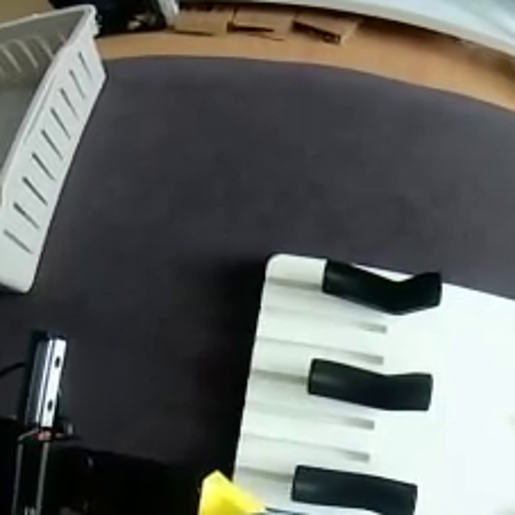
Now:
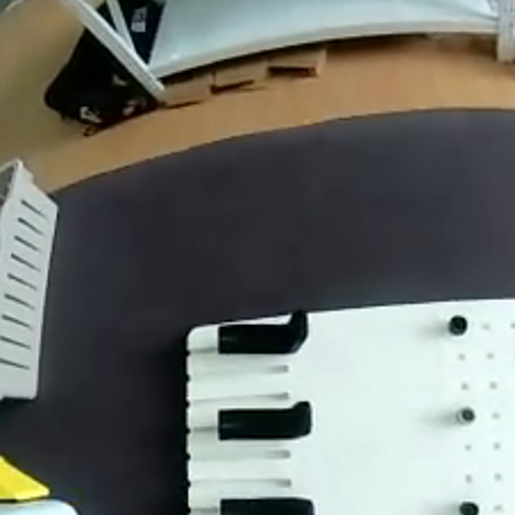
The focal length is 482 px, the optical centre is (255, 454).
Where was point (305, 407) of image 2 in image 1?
[425, 378]
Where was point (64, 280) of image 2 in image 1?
[100, 158]
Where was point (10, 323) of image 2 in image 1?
[28, 190]
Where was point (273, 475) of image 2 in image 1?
[348, 445]
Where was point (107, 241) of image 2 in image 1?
[170, 128]
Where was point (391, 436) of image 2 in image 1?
[480, 430]
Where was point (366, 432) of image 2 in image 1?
[457, 419]
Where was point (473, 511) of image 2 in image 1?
out of view
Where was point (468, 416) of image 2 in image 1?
out of view
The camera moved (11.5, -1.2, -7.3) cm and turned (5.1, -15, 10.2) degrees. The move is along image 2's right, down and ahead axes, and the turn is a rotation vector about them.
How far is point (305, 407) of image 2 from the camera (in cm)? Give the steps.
In image 1: (425, 378)
Lens distortion: too large to triangulate
Estimated depth ≈ 28.9 cm
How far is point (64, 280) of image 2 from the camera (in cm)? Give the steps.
In image 1: (100, 158)
Lens distortion: too large to triangulate
Estimated depth ≈ 41.8 cm
